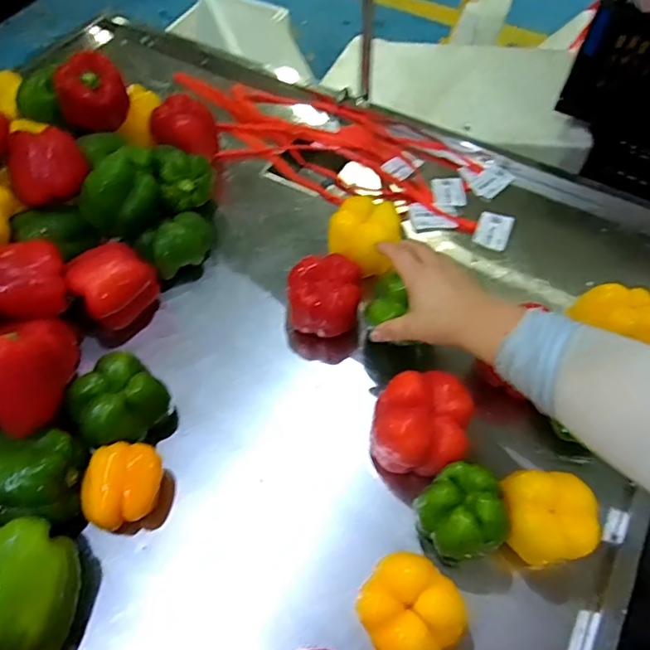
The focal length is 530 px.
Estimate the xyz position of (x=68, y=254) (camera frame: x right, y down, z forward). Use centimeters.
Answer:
(-31.3, -8.7, 64.9)

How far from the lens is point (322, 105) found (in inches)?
33.43

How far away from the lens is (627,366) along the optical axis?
0.353m

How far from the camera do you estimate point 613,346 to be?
36.8 centimetres

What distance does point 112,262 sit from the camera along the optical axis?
59.2cm

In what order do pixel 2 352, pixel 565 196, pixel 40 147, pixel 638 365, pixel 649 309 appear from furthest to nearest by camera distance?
pixel 565 196, pixel 40 147, pixel 649 309, pixel 2 352, pixel 638 365

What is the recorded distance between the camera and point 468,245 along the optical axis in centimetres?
70.8

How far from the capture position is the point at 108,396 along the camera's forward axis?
1.694ft

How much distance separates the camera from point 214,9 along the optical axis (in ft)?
4.310

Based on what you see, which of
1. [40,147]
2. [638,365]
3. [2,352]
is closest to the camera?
[638,365]

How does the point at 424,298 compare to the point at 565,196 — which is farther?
the point at 565,196

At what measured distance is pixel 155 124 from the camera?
757 mm

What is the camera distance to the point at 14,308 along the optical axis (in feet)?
1.796

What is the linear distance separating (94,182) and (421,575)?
0.539m

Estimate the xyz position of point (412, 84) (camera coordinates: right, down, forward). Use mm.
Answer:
(207, -568, 1257)

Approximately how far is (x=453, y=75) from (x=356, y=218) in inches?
31.05

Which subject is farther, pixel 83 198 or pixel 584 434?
pixel 83 198

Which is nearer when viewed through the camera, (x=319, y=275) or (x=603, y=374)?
(x=603, y=374)

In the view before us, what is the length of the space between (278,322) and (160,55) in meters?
0.593

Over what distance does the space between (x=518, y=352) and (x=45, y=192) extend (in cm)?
55.2

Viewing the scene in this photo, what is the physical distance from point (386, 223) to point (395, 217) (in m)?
0.020

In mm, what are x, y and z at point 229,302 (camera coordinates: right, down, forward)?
(-120, -28, 663)

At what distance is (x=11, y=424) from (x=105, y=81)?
44.7 cm
